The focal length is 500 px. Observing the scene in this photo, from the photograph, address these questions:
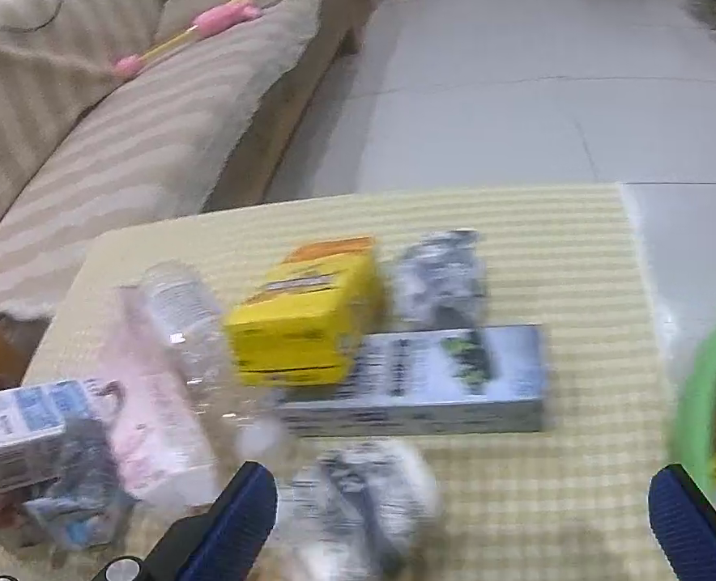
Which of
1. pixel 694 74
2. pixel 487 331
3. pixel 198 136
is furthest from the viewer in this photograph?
pixel 694 74

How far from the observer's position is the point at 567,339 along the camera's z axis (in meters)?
0.275

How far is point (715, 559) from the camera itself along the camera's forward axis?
0.199ft

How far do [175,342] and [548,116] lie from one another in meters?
1.228

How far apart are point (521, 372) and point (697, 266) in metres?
0.788

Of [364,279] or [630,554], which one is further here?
[364,279]

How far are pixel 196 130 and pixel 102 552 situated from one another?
2.233 ft

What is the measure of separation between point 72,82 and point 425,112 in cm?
99.0

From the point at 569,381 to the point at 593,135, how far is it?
1.080 m

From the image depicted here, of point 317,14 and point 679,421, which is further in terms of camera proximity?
point 317,14

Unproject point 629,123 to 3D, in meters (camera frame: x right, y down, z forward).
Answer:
(0.694, -0.465, 1.128)

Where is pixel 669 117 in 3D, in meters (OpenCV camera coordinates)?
(0.824, -0.505, 1.118)

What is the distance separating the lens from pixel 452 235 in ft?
0.886

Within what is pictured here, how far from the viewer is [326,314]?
215mm

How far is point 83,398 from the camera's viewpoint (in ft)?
0.951

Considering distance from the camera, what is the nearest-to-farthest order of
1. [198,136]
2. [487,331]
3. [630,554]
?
[630,554], [487,331], [198,136]

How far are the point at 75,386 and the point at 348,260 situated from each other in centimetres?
20.5

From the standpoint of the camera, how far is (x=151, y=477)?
21.1cm

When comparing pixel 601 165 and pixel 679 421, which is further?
pixel 601 165

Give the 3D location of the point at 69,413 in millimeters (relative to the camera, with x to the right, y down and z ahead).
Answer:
(-186, 70, 270)

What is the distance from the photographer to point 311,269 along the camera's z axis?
28.1 centimetres

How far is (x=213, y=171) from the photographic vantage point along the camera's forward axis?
2.572 feet

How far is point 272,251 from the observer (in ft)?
1.313
